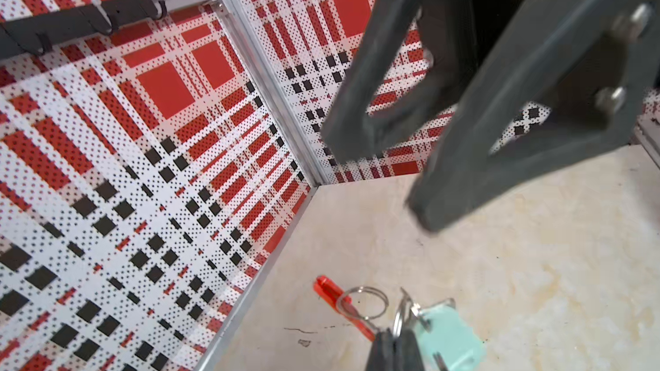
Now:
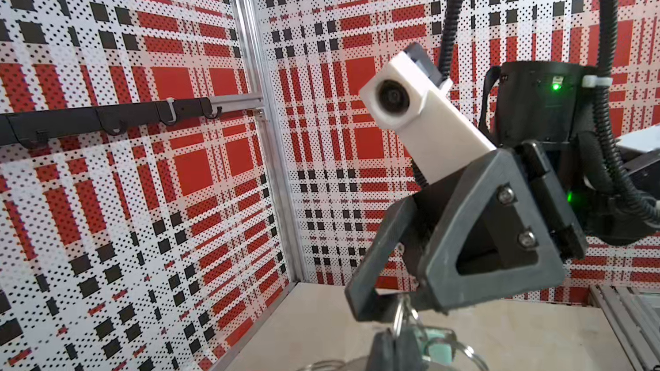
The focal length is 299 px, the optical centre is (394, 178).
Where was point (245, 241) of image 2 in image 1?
[253, 156]
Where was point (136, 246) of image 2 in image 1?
[136, 179]
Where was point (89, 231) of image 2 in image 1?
[77, 172]
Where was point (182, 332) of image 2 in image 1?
[218, 250]
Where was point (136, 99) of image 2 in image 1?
[55, 8]
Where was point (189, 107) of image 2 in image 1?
[126, 8]
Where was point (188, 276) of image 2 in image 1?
[205, 199]
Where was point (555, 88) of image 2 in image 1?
moved
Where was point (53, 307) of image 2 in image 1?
[77, 249]
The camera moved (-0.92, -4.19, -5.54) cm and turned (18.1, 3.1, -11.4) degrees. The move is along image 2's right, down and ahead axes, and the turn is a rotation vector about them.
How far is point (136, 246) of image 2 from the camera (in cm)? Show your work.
Match in image 1: (136, 179)
Lens distortion: small
Corrected for the turn = (136, 179) rotated by (-18.1, -3.1, 11.4) degrees = (95, 220)
Shift in x = 95 - 136 = -41 px
Pixels from centre = 95 - 394 = -299 px
Depth = (focal length × move right - pixels from centre × move ahead) / shift = (299 × (-0.92) - (-299) × (-5.54)) / (-41) = (-275.08 - 1656.46) / (-41) = -1931.54 / (-41) = 47.1 cm
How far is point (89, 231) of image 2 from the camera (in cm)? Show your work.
Match in image 1: (77, 172)
Lens distortion: small
Corrected for the turn = (77, 172) rotated by (-18.1, -3.1, 11.4) degrees = (35, 200)
Shift in x = 35 - 89 = -54 px
Pixels from centre = 35 - 394 = -359 px
Depth = (focal length × move right - pixels from centre × move ahead) / shift = (299 × (-0.92) - (-359) × (-5.54)) / (-54) = (-275.08 - 1988.86) / (-54) = -2263.94 / (-54) = 41.9 cm
